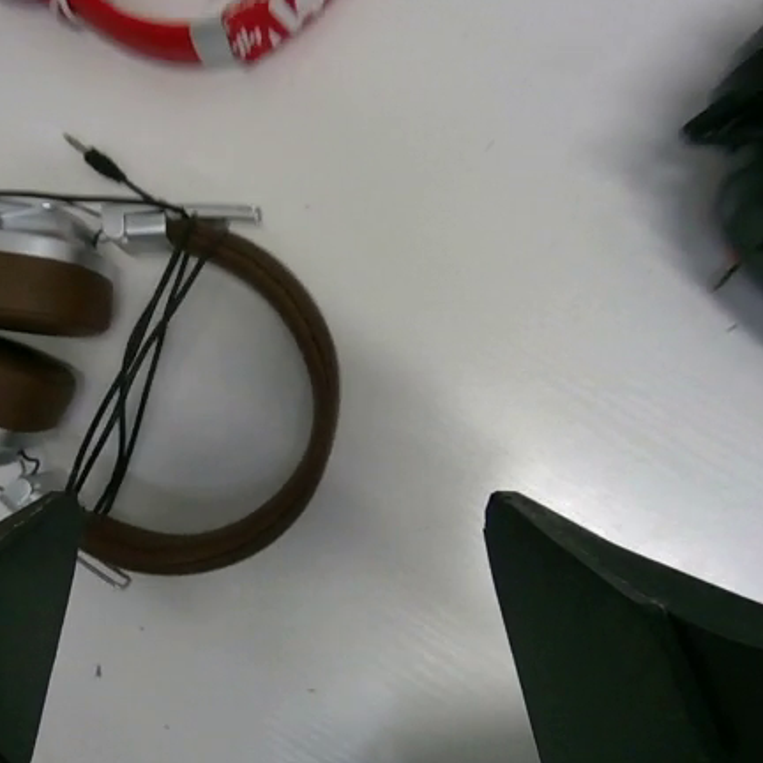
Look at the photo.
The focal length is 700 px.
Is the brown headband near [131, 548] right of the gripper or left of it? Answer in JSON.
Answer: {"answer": "left"}
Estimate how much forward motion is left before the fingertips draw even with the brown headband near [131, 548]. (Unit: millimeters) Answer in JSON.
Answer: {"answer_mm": 66}
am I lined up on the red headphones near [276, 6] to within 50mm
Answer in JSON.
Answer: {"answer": true}
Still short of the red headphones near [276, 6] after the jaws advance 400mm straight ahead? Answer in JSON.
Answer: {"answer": false}
